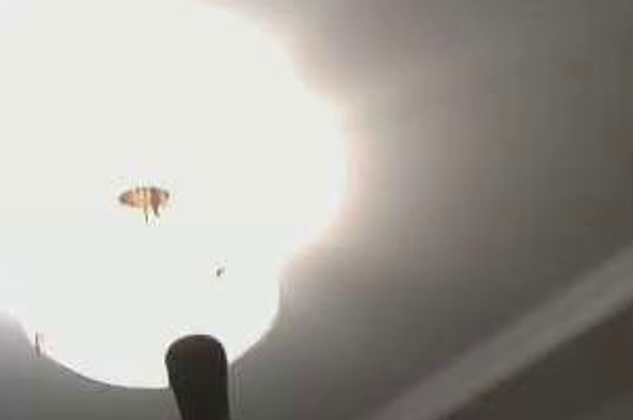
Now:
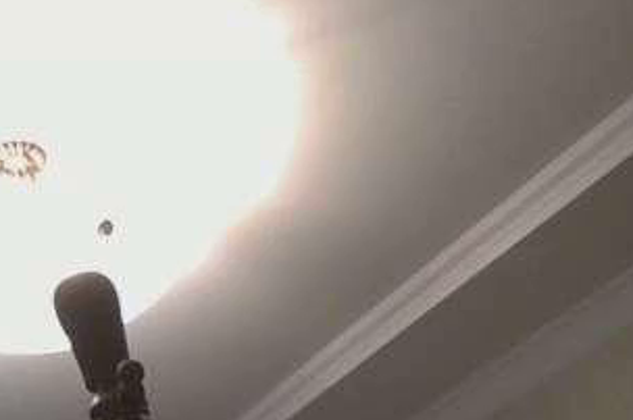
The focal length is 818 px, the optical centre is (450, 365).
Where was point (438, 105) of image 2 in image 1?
[549, 170]
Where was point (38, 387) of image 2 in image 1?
[137, 406]
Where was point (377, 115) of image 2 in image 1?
[488, 177]
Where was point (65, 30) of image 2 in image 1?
[202, 84]
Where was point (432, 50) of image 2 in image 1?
[548, 119]
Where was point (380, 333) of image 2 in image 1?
[467, 384]
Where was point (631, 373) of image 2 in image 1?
out of view
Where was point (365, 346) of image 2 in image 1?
[452, 394]
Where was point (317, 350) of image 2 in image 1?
[404, 394]
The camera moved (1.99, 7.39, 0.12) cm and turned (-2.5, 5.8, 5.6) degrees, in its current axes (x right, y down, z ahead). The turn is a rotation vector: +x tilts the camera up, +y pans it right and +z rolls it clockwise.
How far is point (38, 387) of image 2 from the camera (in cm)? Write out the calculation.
Match in image 1: (137, 406)
Lens distortion: small
Without the rotation = (137, 406) rotated by (2.5, -5.8, -5.6) degrees = (43, 407)
Disparity in y = 407 - 387 = 20 px
Pixels from centre = 407 - 365 = 42 px
Depth = (focal length × move down - pixels from centre × move ahead) / disparity = (818 × 7.39 - 42 × 0.12) / 20 = (6045.02 - 5.04) / 20 = 6039.98 / 20 = 302.0 cm
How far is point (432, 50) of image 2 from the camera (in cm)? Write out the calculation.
Match in image 1: (548, 119)
Lens distortion: small
Without the rotation = (548, 119) rotated by (2.5, -5.8, -5.6) degrees = (439, 77)
Disparity in y = 77 - 50 = 27 px
Pixels from centre = 77 - 365 = -288 px
Depth = (focal length × move down - pixels from centre × move ahead) / disparity = (818 × 7.39 - (-288) × 0.12) / 27 = (6045.02 - (-34.56)) / 27 = 6079.58 / 27 = 225.2 cm
